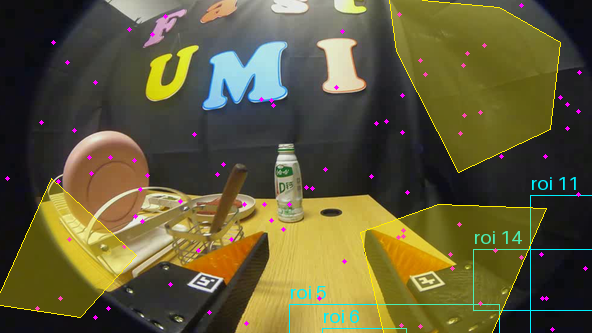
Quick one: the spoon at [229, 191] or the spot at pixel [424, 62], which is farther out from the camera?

spot at pixel [424, 62]

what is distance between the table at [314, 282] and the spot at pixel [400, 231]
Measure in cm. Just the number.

20.6

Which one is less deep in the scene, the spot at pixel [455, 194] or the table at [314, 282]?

table at [314, 282]

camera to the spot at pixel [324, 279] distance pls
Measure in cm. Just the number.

19.0

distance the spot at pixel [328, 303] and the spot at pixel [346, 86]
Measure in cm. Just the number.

71.5

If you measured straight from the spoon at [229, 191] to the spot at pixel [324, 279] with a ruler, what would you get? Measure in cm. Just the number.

15.5

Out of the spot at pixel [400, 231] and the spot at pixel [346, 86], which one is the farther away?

spot at pixel [346, 86]

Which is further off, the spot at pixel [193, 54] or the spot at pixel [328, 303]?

spot at pixel [193, 54]

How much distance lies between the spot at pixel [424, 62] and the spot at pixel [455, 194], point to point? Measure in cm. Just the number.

57.2

